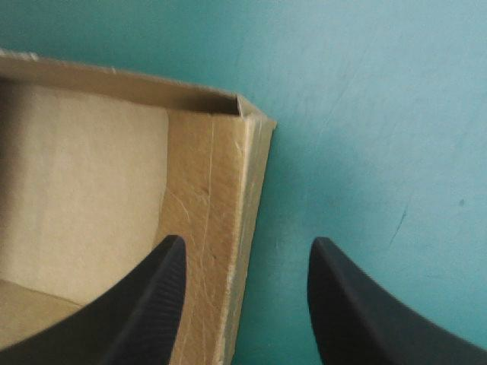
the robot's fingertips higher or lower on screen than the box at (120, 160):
Lower.
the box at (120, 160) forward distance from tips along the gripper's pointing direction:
17 cm.
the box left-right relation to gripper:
Left.
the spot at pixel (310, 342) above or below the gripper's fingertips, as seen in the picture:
Below.
